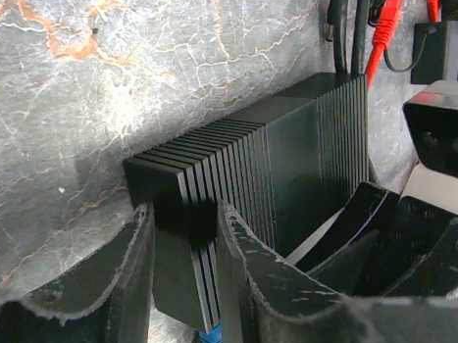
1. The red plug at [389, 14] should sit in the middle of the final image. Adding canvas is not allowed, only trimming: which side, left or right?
left
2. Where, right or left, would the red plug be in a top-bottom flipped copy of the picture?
right
